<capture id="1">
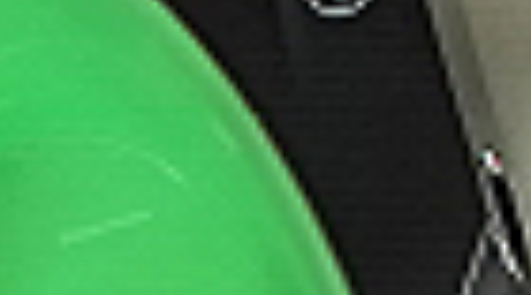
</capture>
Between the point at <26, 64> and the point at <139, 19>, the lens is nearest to the point at <139, 19>.
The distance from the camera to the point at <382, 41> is 473 millimeters.
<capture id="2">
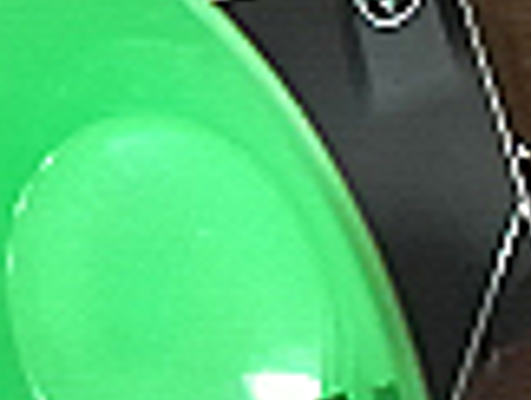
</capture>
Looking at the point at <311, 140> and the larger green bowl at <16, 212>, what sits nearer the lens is the point at <311, 140>.
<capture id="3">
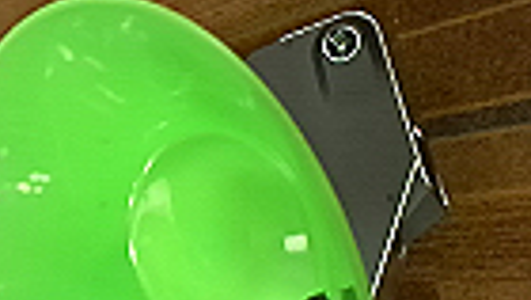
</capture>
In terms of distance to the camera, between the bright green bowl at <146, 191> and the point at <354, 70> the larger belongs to the point at <354, 70>.
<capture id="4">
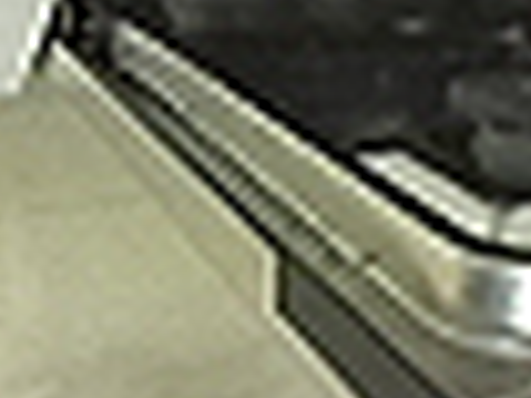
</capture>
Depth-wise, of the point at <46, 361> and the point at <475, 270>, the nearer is the point at <475, 270>.
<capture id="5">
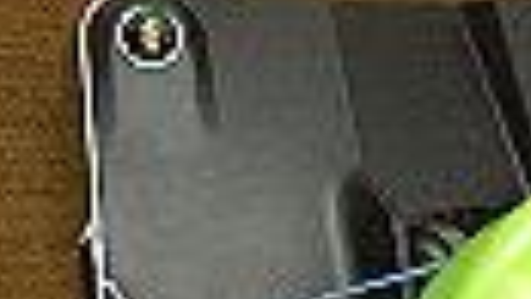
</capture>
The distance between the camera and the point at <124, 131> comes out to 447 millimeters.
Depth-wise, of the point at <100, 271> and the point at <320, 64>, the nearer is the point at <100, 271>.
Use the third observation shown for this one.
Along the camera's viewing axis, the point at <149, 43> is 144 millimeters out.
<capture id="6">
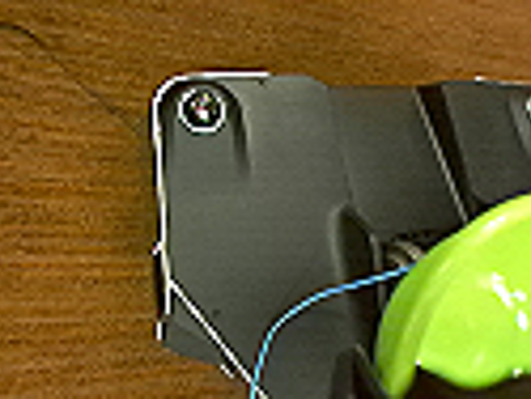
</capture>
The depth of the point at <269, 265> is 436 millimeters.
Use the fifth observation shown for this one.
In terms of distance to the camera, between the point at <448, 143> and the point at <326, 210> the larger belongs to the point at <448, 143>.
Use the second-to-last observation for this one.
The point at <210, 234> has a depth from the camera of 437 millimeters.
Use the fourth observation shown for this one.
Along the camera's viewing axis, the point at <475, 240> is 365 millimeters out.
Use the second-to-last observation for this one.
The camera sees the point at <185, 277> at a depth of 422 millimeters.
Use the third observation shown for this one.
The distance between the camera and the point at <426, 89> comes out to 696 millimeters.
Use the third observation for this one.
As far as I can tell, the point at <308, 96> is 503 millimeters from the camera.
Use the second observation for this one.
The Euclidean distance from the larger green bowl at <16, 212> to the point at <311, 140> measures 112 millimeters.
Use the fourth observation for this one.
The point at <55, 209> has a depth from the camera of 1032 millimeters.
